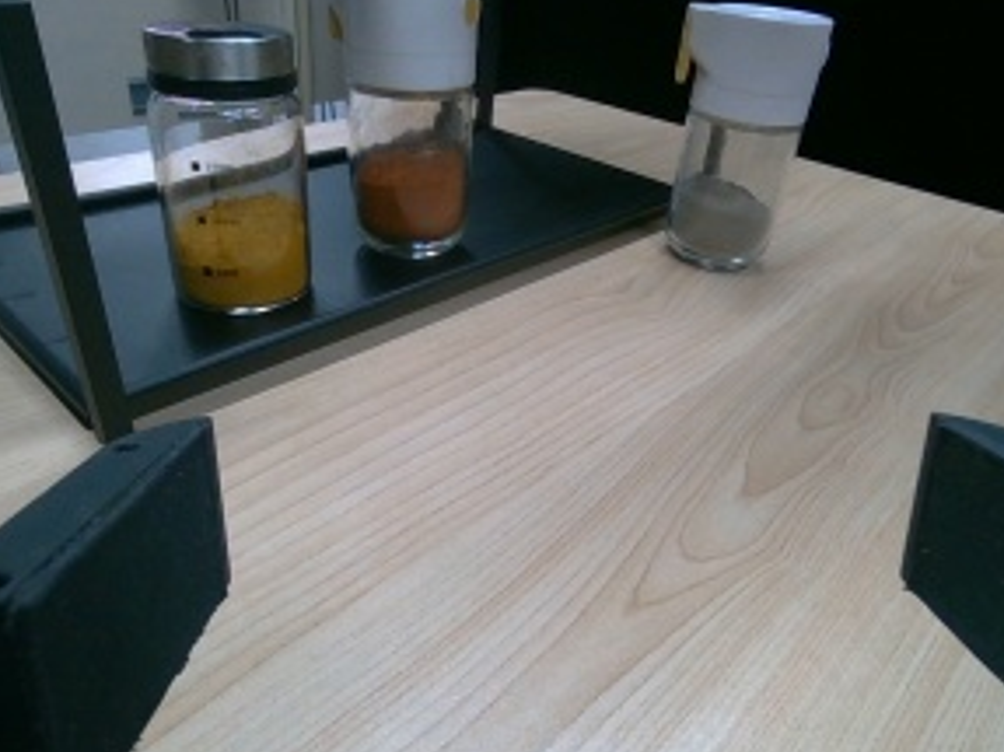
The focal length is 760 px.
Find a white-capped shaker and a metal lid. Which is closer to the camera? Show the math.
White-capped shaker: at (753, 43), depth ≈ 35.1 cm
Metal lid: at (208, 57), depth ≈ 26.3 cm
Compare the depths: 26.3 < 35.1
Closer: metal lid
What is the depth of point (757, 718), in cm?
18.8
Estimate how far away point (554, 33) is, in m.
1.20
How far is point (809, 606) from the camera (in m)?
0.22
